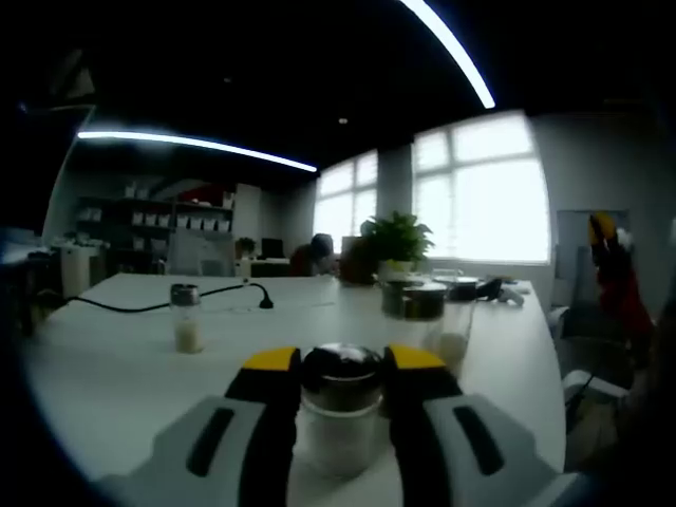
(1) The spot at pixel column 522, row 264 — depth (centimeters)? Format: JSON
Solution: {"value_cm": 171.8}
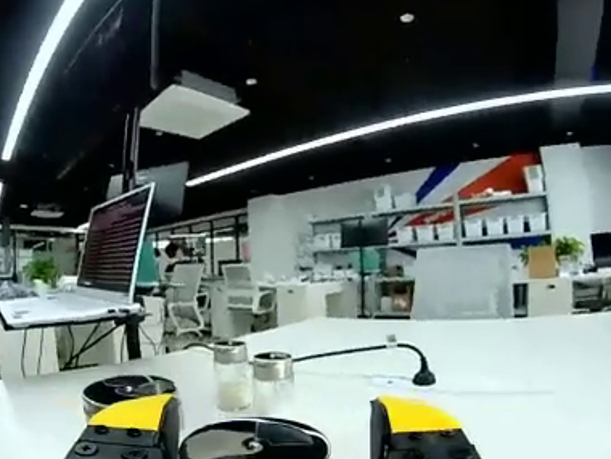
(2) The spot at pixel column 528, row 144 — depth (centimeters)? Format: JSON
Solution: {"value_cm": 444.5}
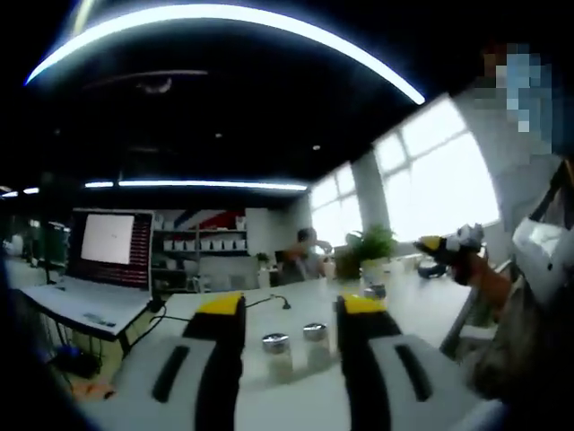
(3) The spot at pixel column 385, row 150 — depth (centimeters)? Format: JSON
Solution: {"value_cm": 280.7}
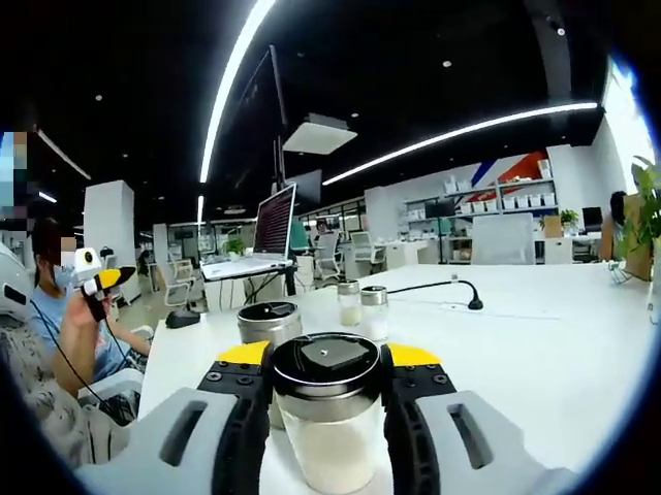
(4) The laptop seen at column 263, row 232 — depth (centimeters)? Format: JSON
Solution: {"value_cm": 82.9}
